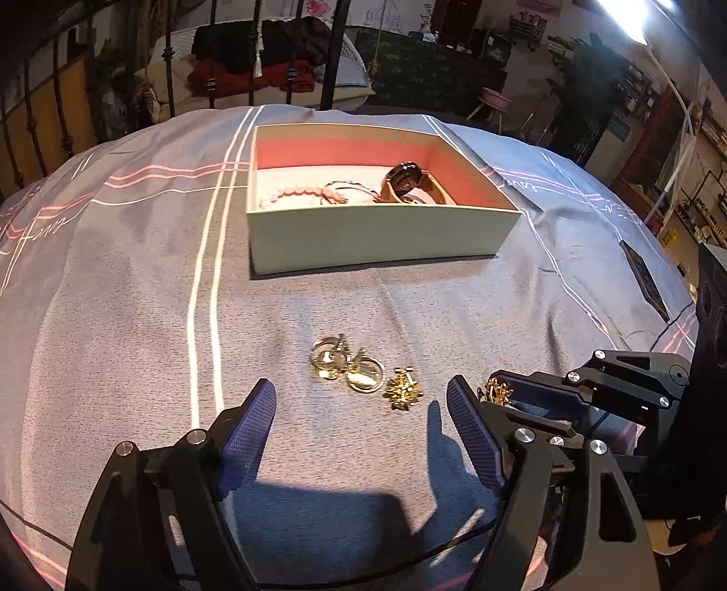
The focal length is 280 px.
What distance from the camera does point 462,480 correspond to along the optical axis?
107 millimetres

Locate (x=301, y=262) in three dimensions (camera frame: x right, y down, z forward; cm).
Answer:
(-3.8, -2.7, 16.8)

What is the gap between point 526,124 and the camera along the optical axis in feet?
6.896

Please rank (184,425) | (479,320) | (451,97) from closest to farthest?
1. (184,425)
2. (479,320)
3. (451,97)

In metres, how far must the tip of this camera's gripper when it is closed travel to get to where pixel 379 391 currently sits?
0.010

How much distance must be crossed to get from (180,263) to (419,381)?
165 millimetres

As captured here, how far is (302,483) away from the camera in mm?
97

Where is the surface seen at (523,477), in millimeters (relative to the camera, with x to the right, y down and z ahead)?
(41, 44, 53)

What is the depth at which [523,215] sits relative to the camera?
10.16 inches

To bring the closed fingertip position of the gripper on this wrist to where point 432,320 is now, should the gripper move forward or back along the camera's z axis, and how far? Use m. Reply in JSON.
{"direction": "forward", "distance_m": 0.034}

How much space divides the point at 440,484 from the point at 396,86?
263.2 cm

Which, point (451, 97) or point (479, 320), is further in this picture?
point (451, 97)

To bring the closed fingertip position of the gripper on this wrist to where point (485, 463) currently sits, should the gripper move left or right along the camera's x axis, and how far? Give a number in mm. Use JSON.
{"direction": "right", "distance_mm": 38}

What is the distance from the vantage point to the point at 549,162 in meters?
0.453

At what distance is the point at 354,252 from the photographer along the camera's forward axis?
0.573 ft

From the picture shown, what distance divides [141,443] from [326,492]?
0.089m

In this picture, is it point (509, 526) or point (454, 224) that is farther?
point (454, 224)

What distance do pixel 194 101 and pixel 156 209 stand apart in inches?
46.33

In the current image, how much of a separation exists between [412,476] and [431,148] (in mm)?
309

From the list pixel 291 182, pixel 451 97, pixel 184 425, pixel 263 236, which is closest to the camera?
pixel 184 425

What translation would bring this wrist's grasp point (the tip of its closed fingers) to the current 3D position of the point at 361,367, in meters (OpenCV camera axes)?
(-0.001, -0.004, 0.008)

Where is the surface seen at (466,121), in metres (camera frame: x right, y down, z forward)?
(1.044, -1.865, 2.217)

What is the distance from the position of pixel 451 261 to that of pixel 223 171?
229 millimetres

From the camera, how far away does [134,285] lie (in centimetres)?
13.5

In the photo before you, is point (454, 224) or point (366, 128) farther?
point (366, 128)

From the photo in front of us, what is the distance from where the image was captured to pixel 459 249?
7.94 inches

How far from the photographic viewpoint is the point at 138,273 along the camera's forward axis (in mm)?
140
